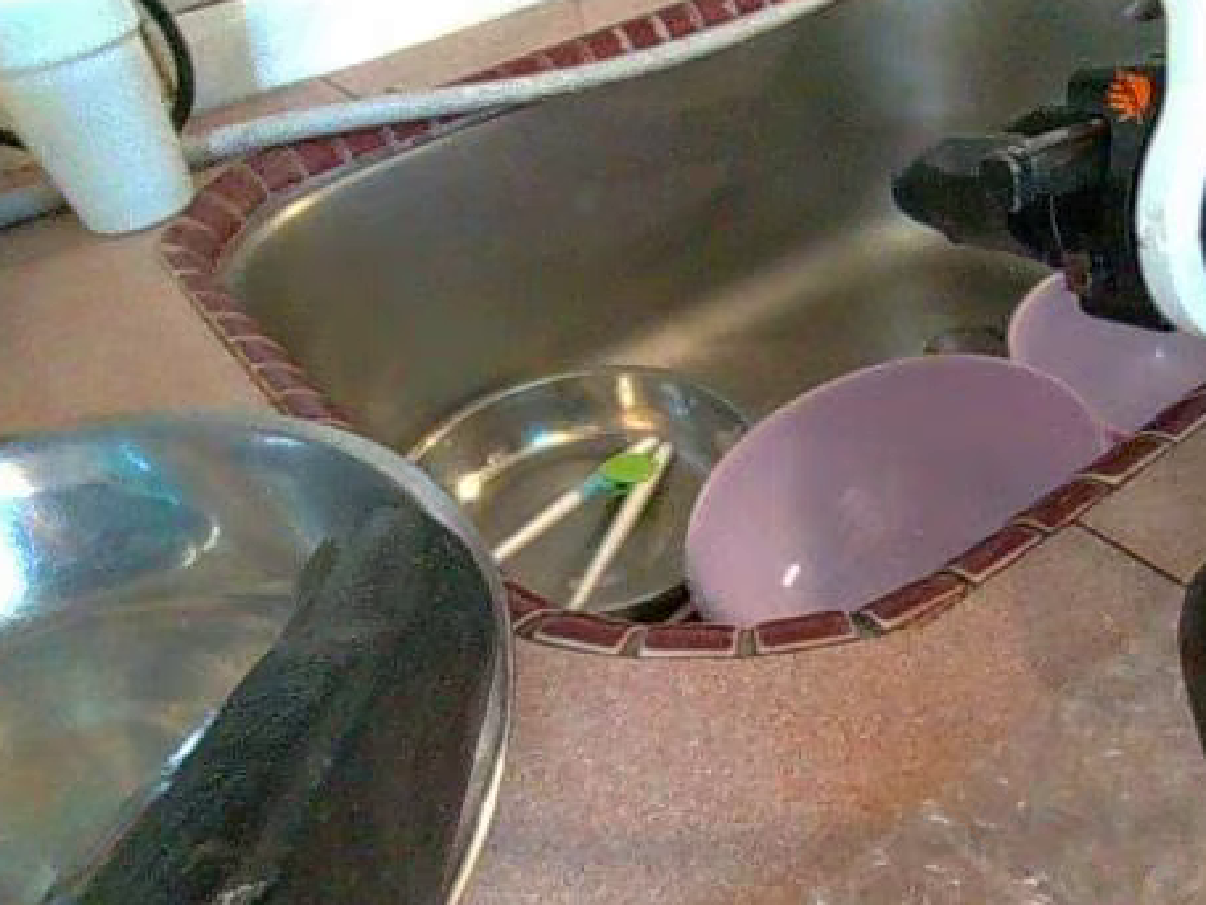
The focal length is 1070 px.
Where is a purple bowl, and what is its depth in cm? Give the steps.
Position in the image: (903, 461)
Endpoints: (688, 573), (1062, 386)
Size in pixels = sqrt((1062 - 688)**2 + (573 - 386)**2) = 418 px
Physical size ~ 15.1 cm
Distance = focal length * physical size / size in pixels = 1070 * 15.1 / 418 = 38.7 cm
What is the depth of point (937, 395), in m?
0.401
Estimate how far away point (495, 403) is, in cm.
47.4
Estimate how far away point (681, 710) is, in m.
0.188
